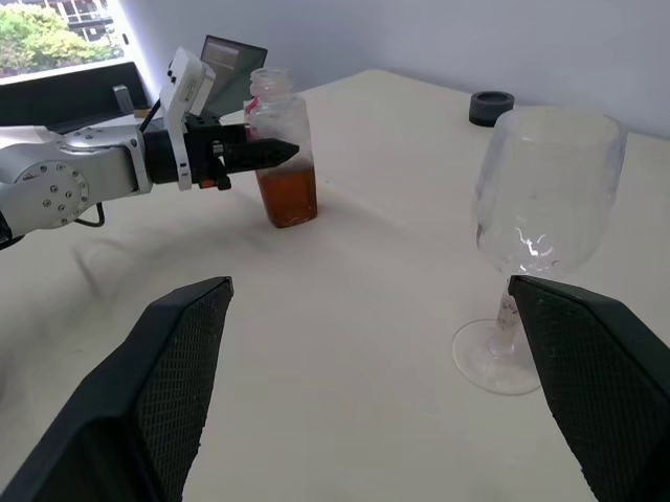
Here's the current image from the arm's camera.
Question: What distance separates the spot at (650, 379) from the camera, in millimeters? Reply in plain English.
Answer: From where the picture was taken, the spot at (650, 379) is about 60 millimeters away.

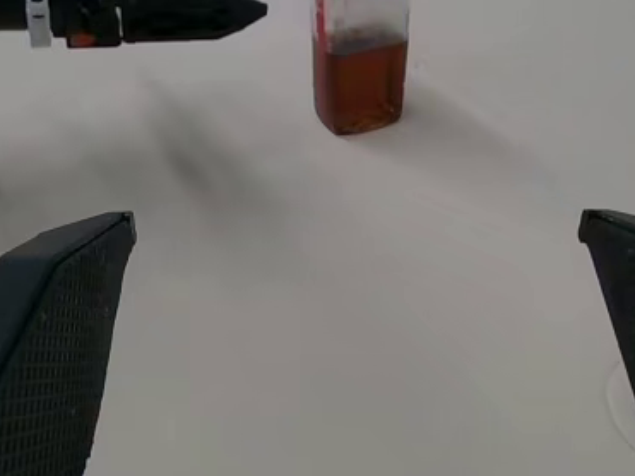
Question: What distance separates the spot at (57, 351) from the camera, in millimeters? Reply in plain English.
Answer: From where the picture was taken, the spot at (57, 351) is about 72 millimeters away.

